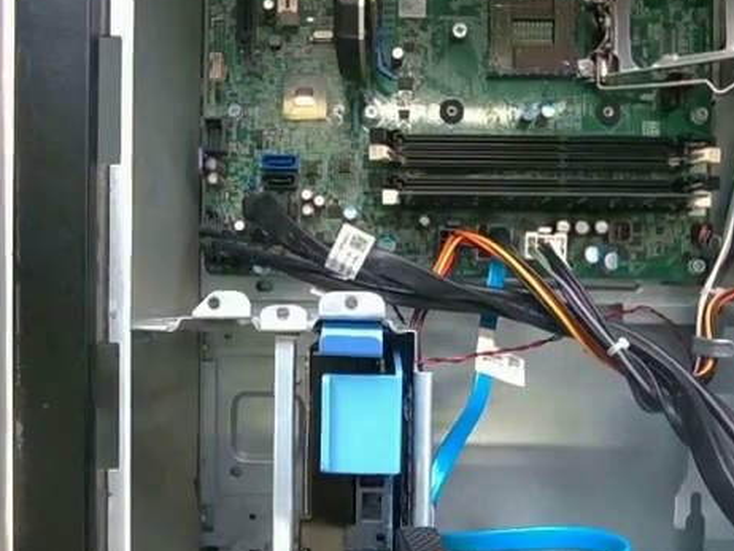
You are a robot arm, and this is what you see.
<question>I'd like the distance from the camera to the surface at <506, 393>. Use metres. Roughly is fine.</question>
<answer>The z-distance from the camera to the surface at <506, 393> is 0.32 m.</answer>
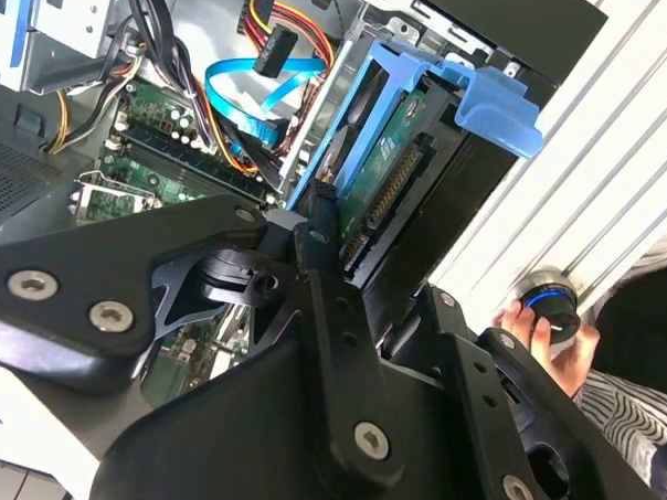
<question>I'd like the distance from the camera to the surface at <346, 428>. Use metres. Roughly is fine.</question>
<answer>The z-distance from the camera to the surface at <346, 428> is 0.06 m.</answer>
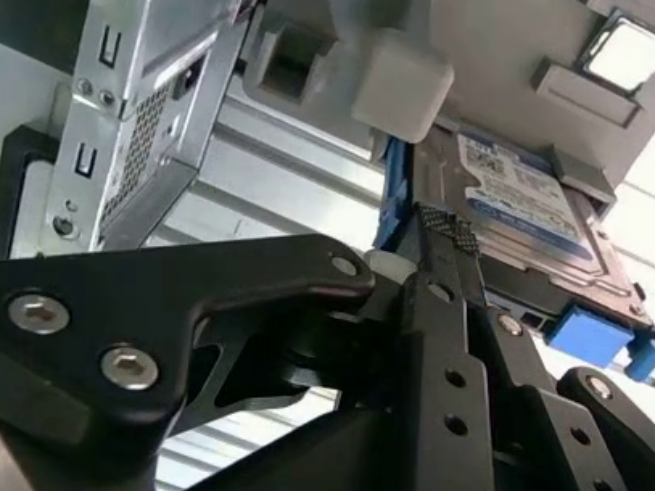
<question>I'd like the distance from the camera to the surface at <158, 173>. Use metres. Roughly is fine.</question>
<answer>The z-distance from the camera to the surface at <158, 173> is 0.35 m.</answer>
